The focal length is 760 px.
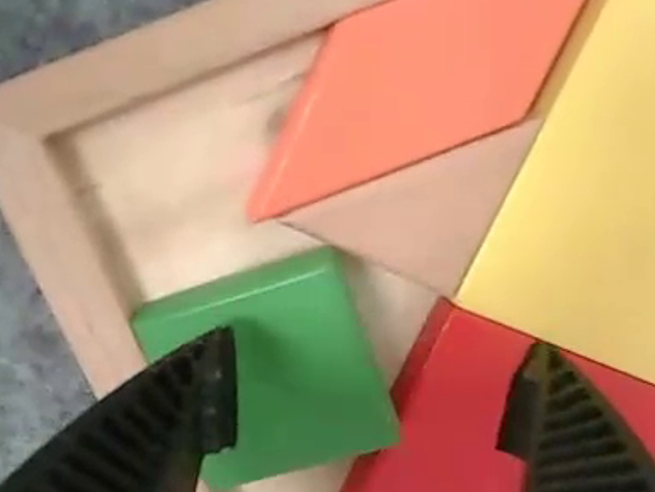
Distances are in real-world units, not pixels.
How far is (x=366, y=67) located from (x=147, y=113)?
3.6cm

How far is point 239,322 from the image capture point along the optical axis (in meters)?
0.13

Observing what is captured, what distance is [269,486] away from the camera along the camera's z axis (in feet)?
0.49

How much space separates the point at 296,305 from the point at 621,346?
6.2cm

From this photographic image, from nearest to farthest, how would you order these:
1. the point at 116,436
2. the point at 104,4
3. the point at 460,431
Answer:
the point at 116,436 → the point at 104,4 → the point at 460,431

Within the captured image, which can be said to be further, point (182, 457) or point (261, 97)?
point (261, 97)

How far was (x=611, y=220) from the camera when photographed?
13.6 centimetres

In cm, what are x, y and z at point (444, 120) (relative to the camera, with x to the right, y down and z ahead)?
(1.9, -2.1, 12.6)

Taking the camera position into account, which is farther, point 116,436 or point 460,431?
point 460,431

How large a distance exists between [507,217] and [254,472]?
2.49 inches

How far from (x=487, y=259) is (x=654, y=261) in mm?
31

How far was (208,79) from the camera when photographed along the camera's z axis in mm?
123

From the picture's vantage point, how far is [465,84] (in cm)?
12.5

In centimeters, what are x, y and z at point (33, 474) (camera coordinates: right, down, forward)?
(-3.4, 2.7, 8.9)

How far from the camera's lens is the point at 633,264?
0.457 ft

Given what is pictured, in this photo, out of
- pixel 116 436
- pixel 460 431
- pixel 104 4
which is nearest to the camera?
pixel 116 436

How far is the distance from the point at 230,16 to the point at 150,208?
0.03m

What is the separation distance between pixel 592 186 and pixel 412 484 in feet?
0.21

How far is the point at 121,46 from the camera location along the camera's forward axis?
11.6 cm

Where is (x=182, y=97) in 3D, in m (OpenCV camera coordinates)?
(-0.023, -0.024, 0.124)

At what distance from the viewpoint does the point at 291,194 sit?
126mm

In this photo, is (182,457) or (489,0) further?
(489,0)

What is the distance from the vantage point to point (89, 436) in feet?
0.32
